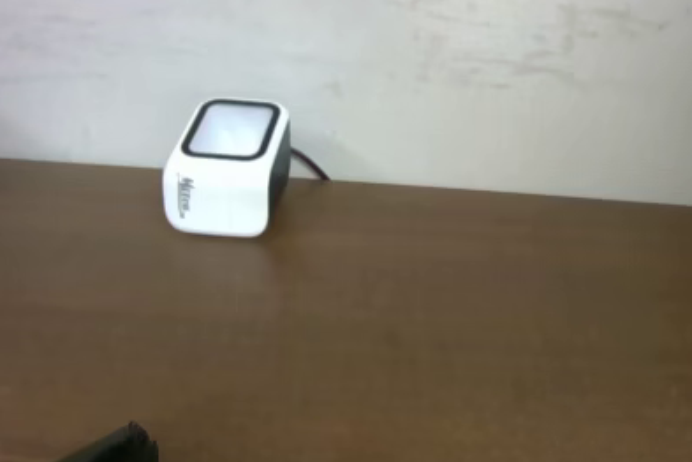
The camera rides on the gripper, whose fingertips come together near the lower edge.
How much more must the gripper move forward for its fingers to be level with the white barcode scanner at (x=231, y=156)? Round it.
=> about 16 inches
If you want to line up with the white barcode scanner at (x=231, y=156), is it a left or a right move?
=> left
